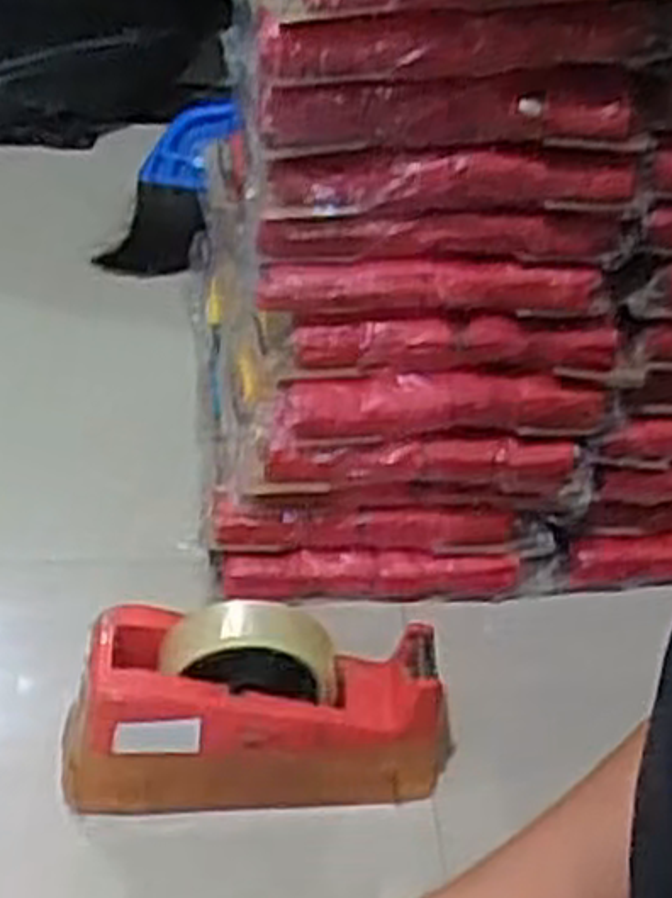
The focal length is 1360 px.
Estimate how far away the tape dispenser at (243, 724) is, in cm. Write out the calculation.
Edges: (66, 717), (449, 707)
True span ≈ 20.7 cm
Span in pixels = √((449 - 66)² + (717 - 707)²) = 383 px
Distance from the camera = focal length · true span / span in pixels = 1360 · 20.7 / 383 = 73.5 cm
